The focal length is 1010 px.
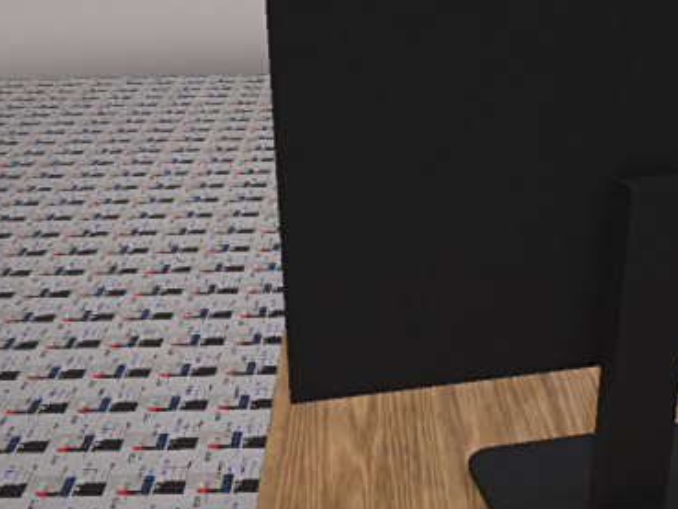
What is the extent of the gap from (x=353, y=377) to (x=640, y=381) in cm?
21.7

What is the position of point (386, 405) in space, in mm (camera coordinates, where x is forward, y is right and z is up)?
(975, 47, -147)

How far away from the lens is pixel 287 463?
0.89 meters

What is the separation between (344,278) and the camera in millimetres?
701

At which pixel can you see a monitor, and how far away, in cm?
[610,171], 70.8 cm

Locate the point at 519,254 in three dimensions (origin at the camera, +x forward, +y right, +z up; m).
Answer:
(0.719, 0.129, 0.000)

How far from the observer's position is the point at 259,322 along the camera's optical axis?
9.187ft

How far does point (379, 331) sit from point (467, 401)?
28.7cm

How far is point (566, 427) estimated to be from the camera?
92.6cm

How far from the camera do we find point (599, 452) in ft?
2.56

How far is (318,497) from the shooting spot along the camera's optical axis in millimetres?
839

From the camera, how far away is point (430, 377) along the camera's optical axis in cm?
74.3

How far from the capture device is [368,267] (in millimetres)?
701
